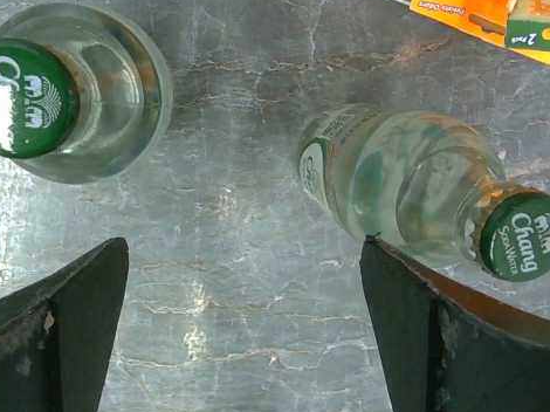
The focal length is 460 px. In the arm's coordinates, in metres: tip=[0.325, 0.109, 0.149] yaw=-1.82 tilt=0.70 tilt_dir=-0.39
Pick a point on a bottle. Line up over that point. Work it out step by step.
Bottle: pixel (66, 94)
Where the gripper would land: (215, 182)
Gap right in the picture: about -0.043 m
Gap up in the picture: about 0.049 m
Picture right, in the arm's axes = (cos(yaw), sin(yaw)) = (cos(-1.82), sin(-1.82)) = (-0.247, -0.969)
Picture up, in the arm's axes = (-sin(yaw), cos(yaw)) = (0.969, -0.247)
Move = gap right * picture right + gap up * picture up = -0.043 * (-0.247, -0.969) + 0.049 * (0.969, -0.247) = (0.058, 0.030) m
Target = tip + move = (0.325, 0.109) + (0.058, 0.030) = (0.383, 0.139) m
Distance to move = sqrt(0.058^2 + 0.030^2) = 0.065 m
Lined up before the move (within 0.02 m)? 0.065 >= 0.02, so no
